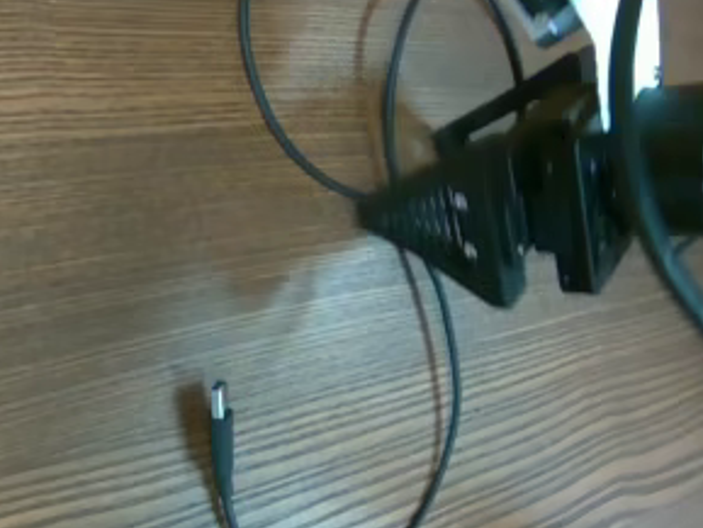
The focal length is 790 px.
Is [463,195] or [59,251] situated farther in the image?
[463,195]

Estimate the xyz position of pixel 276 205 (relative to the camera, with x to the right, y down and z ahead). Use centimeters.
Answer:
(-3.4, -2.5, 35.0)

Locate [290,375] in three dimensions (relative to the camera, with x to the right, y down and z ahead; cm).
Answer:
(-2.8, 5.0, 35.4)

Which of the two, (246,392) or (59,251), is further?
(246,392)

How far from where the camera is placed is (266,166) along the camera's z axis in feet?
1.13

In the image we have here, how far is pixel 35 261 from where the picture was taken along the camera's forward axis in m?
0.27

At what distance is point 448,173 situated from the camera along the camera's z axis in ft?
1.03

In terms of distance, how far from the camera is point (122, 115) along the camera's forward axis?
299mm

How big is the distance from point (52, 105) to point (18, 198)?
0.04 m

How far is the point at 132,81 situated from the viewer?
0.993 feet

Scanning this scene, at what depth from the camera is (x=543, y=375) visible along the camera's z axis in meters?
0.48

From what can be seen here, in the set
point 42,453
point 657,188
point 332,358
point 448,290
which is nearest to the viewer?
point 42,453

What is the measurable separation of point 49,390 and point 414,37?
249mm

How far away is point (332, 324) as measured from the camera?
370mm

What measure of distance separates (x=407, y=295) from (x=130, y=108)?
0.558ft

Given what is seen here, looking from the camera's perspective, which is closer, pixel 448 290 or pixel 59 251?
pixel 59 251

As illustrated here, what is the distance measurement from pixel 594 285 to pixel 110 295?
181 millimetres

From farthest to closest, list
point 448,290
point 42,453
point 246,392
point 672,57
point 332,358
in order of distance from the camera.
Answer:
1. point 672,57
2. point 448,290
3. point 332,358
4. point 246,392
5. point 42,453

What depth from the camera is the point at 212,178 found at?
0.33 m

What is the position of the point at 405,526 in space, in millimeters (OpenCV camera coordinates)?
(26, 134, 402)

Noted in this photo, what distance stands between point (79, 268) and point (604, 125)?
7.81 inches

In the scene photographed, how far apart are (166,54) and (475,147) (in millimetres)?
125

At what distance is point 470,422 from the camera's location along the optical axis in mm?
437
